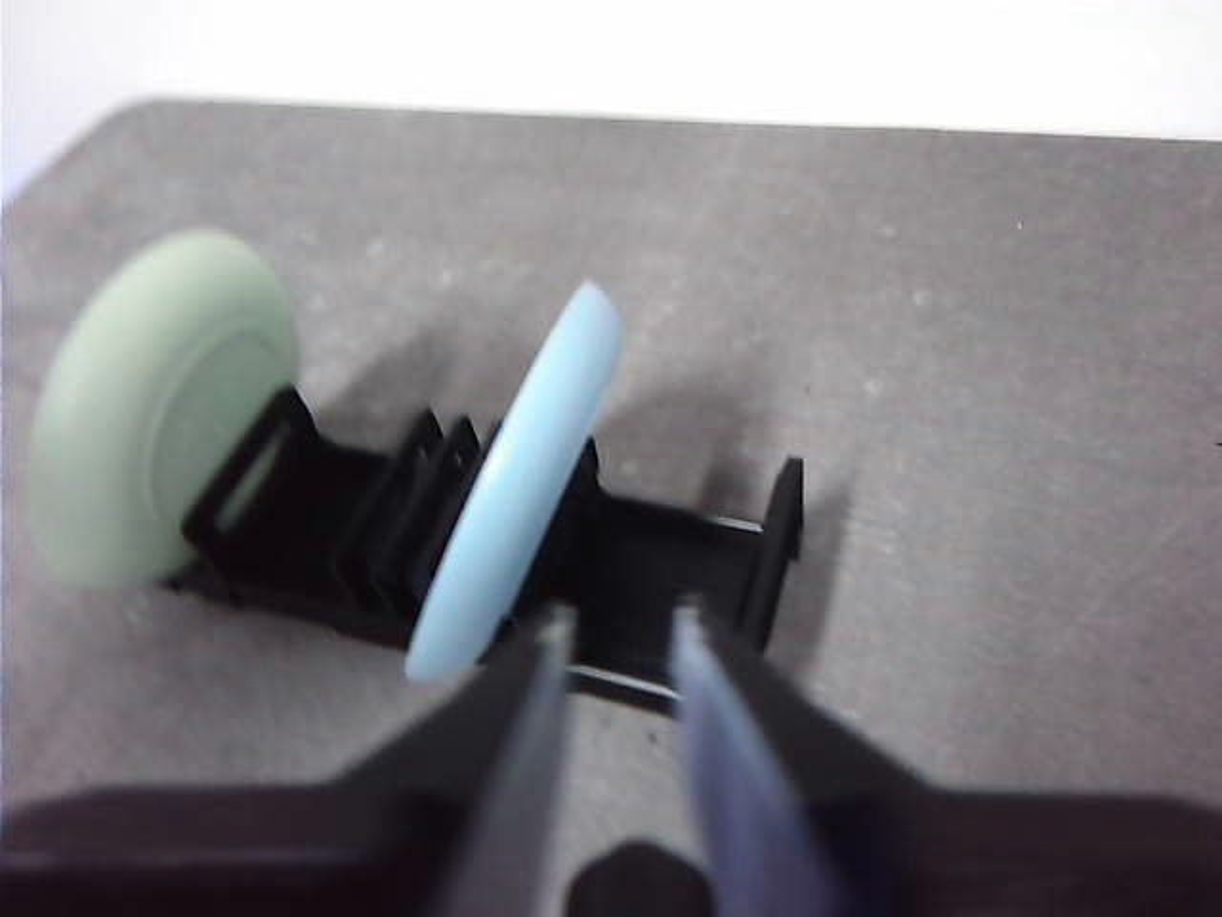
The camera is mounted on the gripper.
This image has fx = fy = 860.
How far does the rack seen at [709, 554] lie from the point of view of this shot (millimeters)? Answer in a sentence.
From the viewpoint of this photo, the rack seen at [709, 554] is 473 millimetres away.
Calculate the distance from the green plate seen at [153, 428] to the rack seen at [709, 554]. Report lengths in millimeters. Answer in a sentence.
The estimated distance from the rack seen at [709, 554] to the green plate seen at [153, 428] is 284 millimetres.
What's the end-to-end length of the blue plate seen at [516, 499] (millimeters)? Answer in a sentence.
The span of the blue plate seen at [516, 499] along its longest direction is 177 millimetres.
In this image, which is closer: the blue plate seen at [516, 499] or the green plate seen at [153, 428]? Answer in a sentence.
Comparing the blue plate seen at [516, 499] with the green plate seen at [153, 428], the nearer to the camera is the blue plate.
